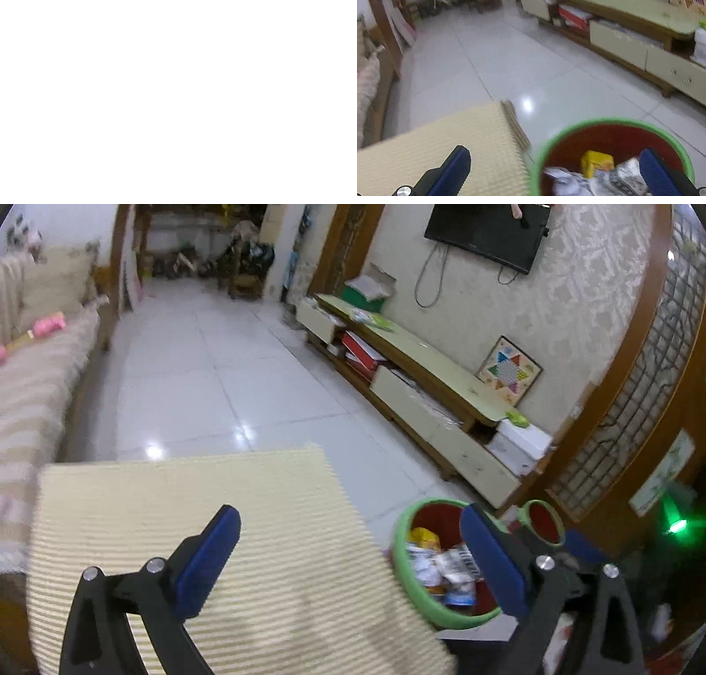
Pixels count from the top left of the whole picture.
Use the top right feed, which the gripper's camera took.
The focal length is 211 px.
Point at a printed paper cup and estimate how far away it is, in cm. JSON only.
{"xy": [623, 185], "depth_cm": 27.3}
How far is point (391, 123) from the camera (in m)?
1.14
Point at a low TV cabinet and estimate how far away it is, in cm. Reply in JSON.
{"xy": [640, 21], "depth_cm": 99.5}
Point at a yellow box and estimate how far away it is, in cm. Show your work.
Pixel: (597, 163)
Opposite edges: (581, 168), (611, 155)
Apparent span = sqrt((611 - 581)^2 + (168 - 155)^2) = 33 px
Actual span ≈ 6.4 cm
Distance from the camera = focal length * actual span / apparent span = 211 * 6.4 / 33 = 40.9 cm
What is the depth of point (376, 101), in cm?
95.6
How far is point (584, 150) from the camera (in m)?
0.39
